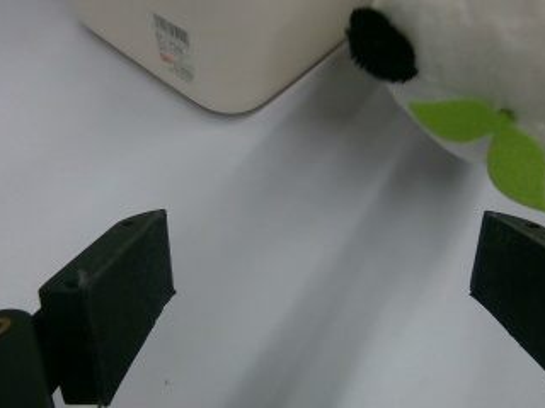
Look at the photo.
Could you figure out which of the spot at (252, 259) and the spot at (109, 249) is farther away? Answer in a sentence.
Between the spot at (252, 259) and the spot at (109, 249), the object deeper in the scene is the spot at (252, 259).
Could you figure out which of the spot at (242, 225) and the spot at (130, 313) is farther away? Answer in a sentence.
Between the spot at (242, 225) and the spot at (130, 313), the object deeper in the scene is the spot at (242, 225).
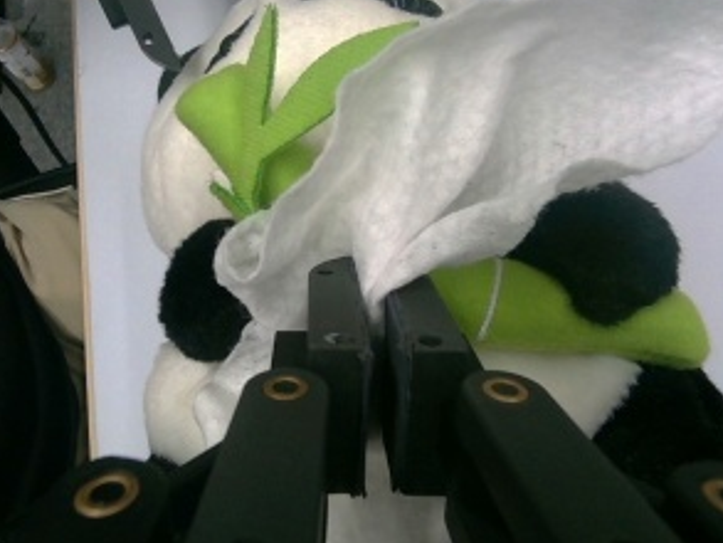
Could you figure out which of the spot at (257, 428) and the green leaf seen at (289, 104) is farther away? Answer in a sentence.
Between the spot at (257, 428) and the green leaf seen at (289, 104), the object deeper in the scene is the green leaf seen at (289, 104).
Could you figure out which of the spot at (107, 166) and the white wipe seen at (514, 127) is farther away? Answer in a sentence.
Between the spot at (107, 166) and the white wipe seen at (514, 127), the object deeper in the scene is the spot at (107, 166).
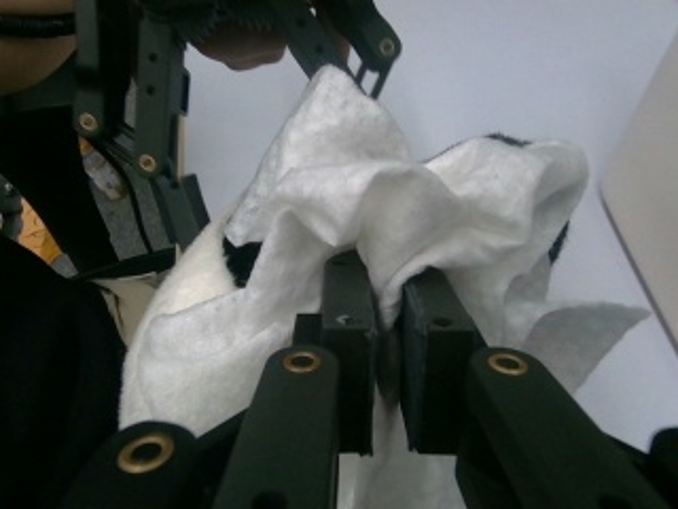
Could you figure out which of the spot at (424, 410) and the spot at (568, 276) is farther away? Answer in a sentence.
Between the spot at (424, 410) and the spot at (568, 276), the object deeper in the scene is the spot at (568, 276).
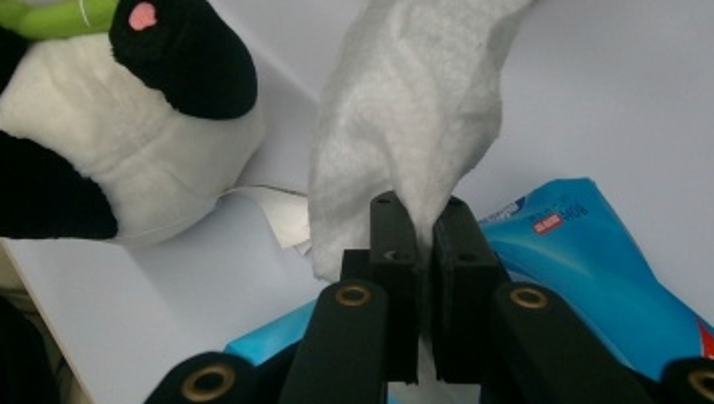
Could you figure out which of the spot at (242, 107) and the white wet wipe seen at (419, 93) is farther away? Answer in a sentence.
Between the spot at (242, 107) and the white wet wipe seen at (419, 93), the object deeper in the scene is the spot at (242, 107).
